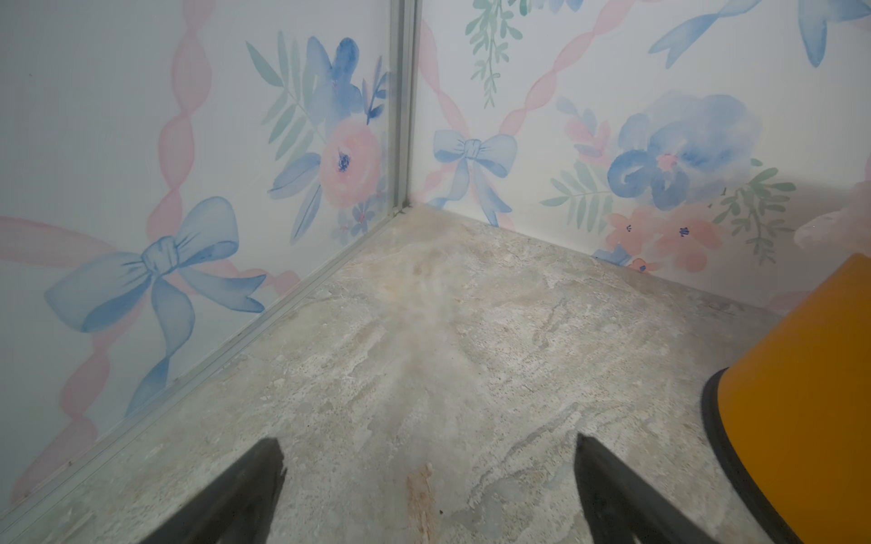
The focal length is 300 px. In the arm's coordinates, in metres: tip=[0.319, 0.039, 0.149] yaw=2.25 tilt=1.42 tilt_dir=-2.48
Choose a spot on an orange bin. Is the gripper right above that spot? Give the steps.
Orange bin: pixel (785, 405)
Spot straight below the gripper: below the image
Offset right in the image ≈ 0.256 m
Offset up in the image ≈ 0.076 m
Image right, in the arm's axes = (cos(yaw), sin(yaw)) = (cos(2.25), sin(2.25)) = (-0.628, 0.778)
Image up, in the arm's axes = (-sin(yaw), cos(yaw)) = (-0.778, -0.628)
Move = offset right × image right + offset up × image up = 0.256 × (-0.628, 0.778) + 0.076 × (-0.778, -0.628) = (-0.220, 0.151) m
Target = tip + move = (0.319, 0.039) + (-0.220, 0.151) = (0.099, 0.190) m
Length of the move = √((-0.220)² + 0.151²) = 0.267 m
Lined up (within 0.02 m)? 0.267 ≥ 0.02, so no
